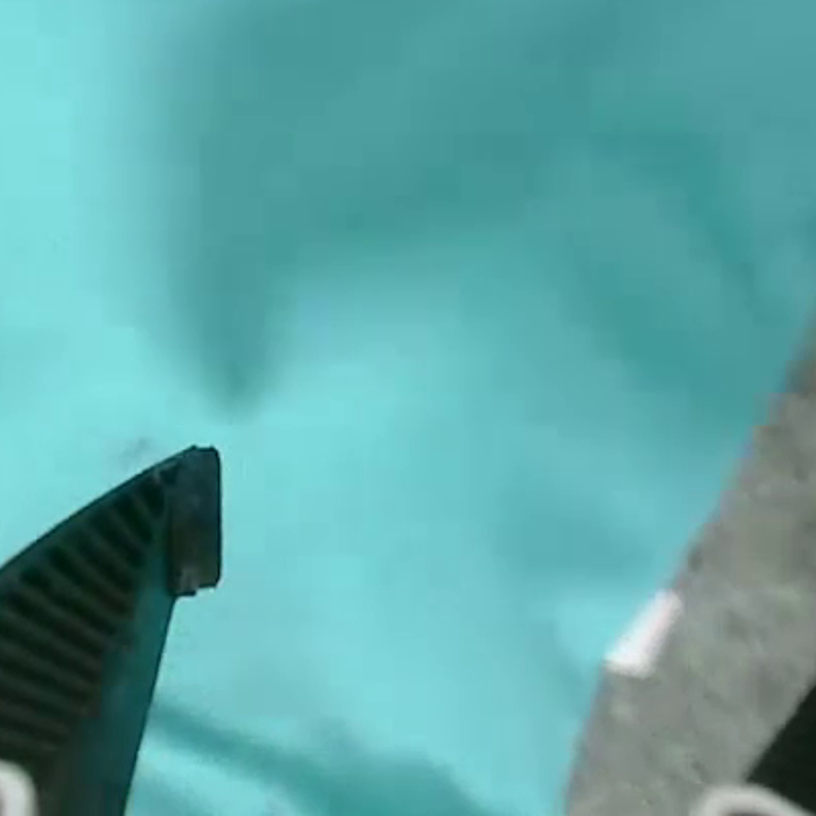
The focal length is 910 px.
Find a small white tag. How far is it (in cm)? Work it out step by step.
Position in the image: (633, 658)
Endpoints: (620, 675), (678, 599)
Size in pixels = sqrt((678 - 620)**2 + (675 - 599)**2) = 96 px
Physical size ~ 1.7 cm
Distance = focal length * physical size / size in pixels = 910 * 1.7 / 96 = 16.1 cm
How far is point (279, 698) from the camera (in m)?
0.171
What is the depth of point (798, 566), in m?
0.152
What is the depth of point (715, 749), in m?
0.163
